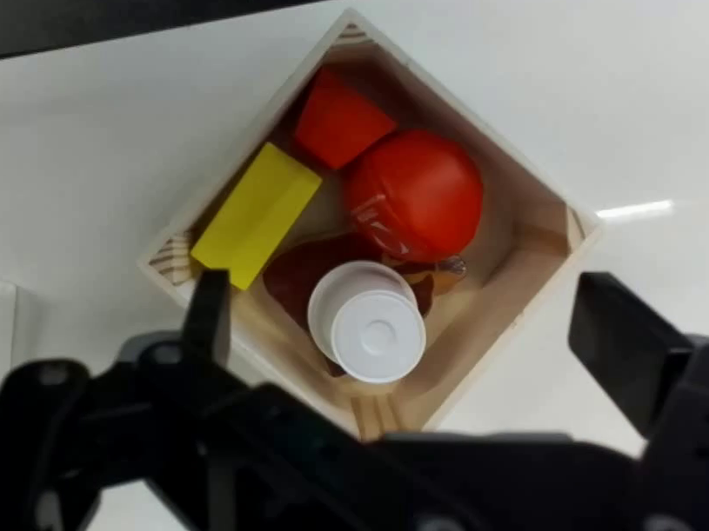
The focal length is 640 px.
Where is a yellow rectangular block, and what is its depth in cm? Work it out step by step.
Location: (260, 210)
Edges: (227, 197), (285, 236)
Size in pixels = √((285 - 227)² + (236 - 197)²) = 70 px
Physical size ≈ 3.0 cm
Depth = focal length × physical size / size in pixels = 640 × 3.0 / 70 = 27.4 cm
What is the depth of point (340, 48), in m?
0.257
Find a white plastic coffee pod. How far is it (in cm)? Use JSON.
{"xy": [378, 330], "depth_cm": 24.7}
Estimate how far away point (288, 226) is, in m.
0.276
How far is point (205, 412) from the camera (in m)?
0.093
